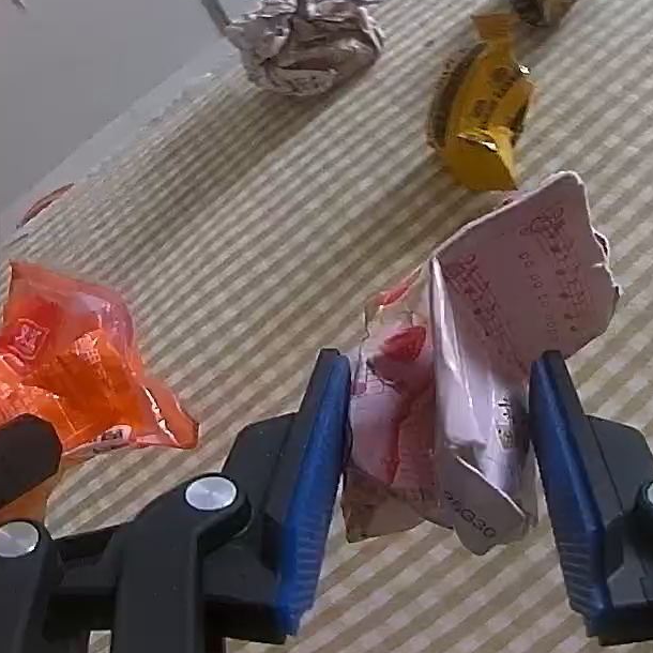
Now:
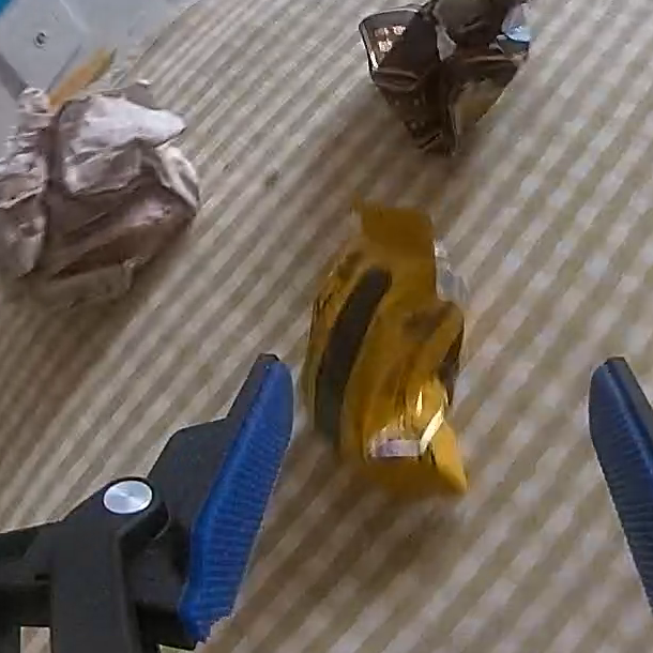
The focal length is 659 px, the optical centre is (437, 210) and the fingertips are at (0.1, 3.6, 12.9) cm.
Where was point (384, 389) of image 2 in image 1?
[473, 112]
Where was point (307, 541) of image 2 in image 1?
[413, 215]
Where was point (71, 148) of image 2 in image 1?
out of view
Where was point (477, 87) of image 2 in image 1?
out of view
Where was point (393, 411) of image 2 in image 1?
[477, 126]
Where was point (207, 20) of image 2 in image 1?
out of view
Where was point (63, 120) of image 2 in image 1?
out of view
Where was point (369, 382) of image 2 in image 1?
[464, 105]
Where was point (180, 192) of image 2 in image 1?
[372, 38]
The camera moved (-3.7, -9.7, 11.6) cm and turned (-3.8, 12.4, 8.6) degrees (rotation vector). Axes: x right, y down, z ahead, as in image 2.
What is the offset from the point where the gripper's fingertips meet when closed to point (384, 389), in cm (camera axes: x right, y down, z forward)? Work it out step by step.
Same point in image 1: (473, 112)
Lens distortion: small
Without the rotation = (473, 112) rotated by (3.8, -12.4, -8.6) degrees = (310, 72)
Disparity in y = 72 − 389 = -317 px
Pixels from centre = 72 − 210 = -138 px
Depth = (focal length × move down − pixels from centre × move ahead) / disparity = (659 × (-9.7) − (-138) × 11.6) / (-317) = (-6392.3 − (-1600.8)) / (-317) = -4791.5 / (-317) = 15.1 cm
Right of the camera = (x − centre x) × depth / focal length = (384 − 437) × 15.1 / 659 = -1.2 cm
Down from the camera = (y − centre y) × depth / focal length = (389 − 210) × 15.1 / 659 = 4.1 cm
From the fingertips = (right, down, depth) − fingertips = (-1.2, 4.1, 15.1) − (0.1, 3.6, 12.9) = (-1.3, 0.5, 2.2) cm
Is that point where the fingertips would close? no
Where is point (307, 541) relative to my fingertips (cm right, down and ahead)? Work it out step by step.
Same point in image 1: (413, 215)
Lens distortion: too large to triangulate
Depth by eye ≈ 15.6 cm
Right of the camera ≈ -3.4 cm
Down from the camera ≈ 8.7 cm
From the fingertips = (right, down, depth) − fingertips = (-3.4, 8.7, 15.6) − (0.1, 3.6, 12.9) = (-3.5, 5.1, 2.7) cm
Is that point where the fingertips would close? no
